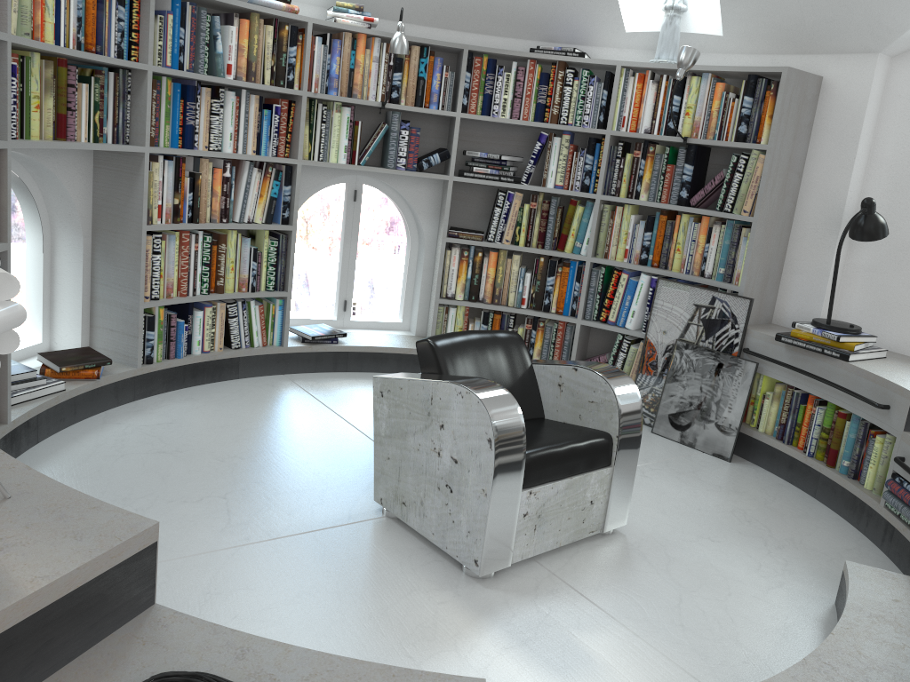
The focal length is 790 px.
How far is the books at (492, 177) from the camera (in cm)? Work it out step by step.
Edges: (458, 172), (520, 180)
Real size ≈ 40.0 cm
Size in pixels = √((520 − 458)² + (180 − 172)²) = 63 px
Depth = focal length × real size ÷ size in pixels = 790 × 40.0 ÷ 63 = 501.6 cm
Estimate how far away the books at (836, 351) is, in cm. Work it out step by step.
Edges: (775, 339), (885, 357)
Real size ≈ 55.9 cm
Size in pixels = √((885 − 775)² + (357 − 339)²) = 111 px
Depth = focal length × real size ÷ size in pixels = 790 × 55.9 ÷ 111 = 397.8 cm
